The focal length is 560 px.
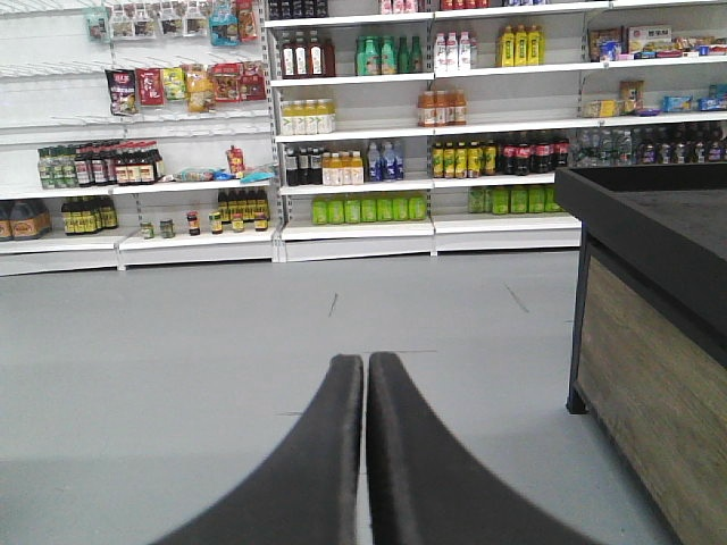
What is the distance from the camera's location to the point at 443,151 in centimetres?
305.2

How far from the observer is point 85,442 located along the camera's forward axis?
1665 mm

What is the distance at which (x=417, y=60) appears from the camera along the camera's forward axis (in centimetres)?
294.9

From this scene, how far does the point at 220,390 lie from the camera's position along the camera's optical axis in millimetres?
1876

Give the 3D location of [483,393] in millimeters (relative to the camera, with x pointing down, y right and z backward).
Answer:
(442, 398, -1813)

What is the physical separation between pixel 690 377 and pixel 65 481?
4.921ft

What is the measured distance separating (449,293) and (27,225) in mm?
2487

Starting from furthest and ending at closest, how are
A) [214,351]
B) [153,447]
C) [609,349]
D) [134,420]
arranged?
[214,351] > [134,420] > [153,447] > [609,349]

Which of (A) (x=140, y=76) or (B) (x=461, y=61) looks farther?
(A) (x=140, y=76)

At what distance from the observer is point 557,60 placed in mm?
3038

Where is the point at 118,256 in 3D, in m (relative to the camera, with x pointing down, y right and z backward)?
(-0.002, -1.367, -3.213)

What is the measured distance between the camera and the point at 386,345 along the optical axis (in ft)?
7.035

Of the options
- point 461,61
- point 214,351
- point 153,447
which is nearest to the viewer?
point 153,447

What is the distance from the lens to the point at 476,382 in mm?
1879

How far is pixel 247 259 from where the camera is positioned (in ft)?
10.283

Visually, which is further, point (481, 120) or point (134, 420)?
point (481, 120)

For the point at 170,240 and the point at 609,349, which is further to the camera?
the point at 170,240

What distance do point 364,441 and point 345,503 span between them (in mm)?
41

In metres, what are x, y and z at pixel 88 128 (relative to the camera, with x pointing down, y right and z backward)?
(-0.762, -1.616, -3.376)

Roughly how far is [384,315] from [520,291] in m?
0.654

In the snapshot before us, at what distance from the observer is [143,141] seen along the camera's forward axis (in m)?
3.368

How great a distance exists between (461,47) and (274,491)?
305.4cm

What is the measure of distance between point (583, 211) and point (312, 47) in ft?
6.660
